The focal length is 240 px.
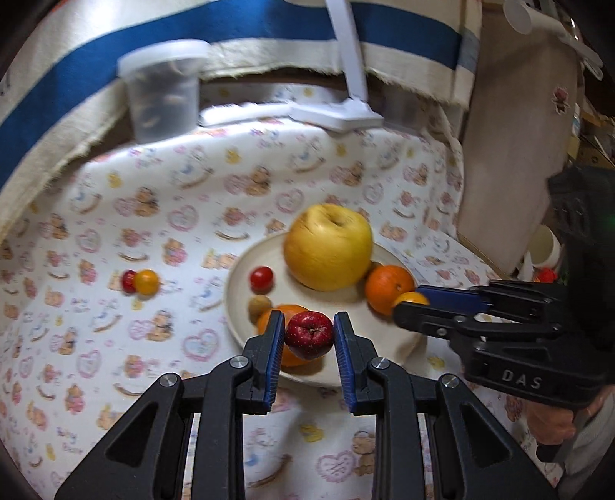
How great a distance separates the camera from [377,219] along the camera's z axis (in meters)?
0.356

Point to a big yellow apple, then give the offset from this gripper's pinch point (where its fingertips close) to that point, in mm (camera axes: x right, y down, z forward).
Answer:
[329, 246], offset (20, -44, 69)

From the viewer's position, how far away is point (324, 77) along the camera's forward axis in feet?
1.013

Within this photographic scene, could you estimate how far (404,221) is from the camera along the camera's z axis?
35.7 cm

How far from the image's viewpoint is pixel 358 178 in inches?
12.29

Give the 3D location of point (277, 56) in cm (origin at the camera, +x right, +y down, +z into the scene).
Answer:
(-3.9, -26.9, 23.1)

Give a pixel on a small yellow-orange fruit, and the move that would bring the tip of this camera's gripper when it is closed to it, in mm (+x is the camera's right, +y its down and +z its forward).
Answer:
(412, 298), offset (74, -6, 19)

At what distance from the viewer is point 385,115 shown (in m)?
0.319

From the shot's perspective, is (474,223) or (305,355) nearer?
(305,355)

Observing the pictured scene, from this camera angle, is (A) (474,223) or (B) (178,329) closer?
(B) (178,329)

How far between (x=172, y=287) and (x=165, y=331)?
0.058 meters

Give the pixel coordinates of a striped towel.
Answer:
(57, 89)

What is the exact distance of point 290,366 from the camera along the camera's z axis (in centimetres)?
16.1

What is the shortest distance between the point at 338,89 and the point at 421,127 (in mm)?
153

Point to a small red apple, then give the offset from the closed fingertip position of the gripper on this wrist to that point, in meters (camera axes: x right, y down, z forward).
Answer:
(309, 334), offset (0.002, 0.003, -0.018)

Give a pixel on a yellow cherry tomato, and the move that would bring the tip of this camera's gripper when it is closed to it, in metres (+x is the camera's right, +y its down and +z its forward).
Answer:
(142, 281), offset (-0.174, -0.008, 0.076)

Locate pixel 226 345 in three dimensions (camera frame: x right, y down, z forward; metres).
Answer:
(-0.071, 0.079, 0.190)

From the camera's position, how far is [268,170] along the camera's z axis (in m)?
0.254

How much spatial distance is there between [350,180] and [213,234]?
7.62 inches

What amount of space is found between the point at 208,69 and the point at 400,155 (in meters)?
0.296

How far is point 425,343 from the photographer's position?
0.204 meters

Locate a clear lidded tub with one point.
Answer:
[163,89]

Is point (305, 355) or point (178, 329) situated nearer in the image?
point (305, 355)
